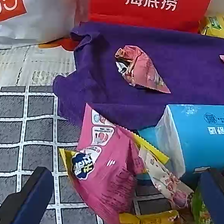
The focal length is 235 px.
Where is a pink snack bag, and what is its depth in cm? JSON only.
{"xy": [108, 172], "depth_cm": 20.7}
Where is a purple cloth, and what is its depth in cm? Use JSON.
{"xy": [188, 73], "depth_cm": 40.5}
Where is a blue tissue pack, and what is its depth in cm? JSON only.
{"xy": [222, 138], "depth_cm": 24.6}
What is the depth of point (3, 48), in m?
0.387
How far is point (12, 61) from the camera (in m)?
0.366
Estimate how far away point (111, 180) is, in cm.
21.0
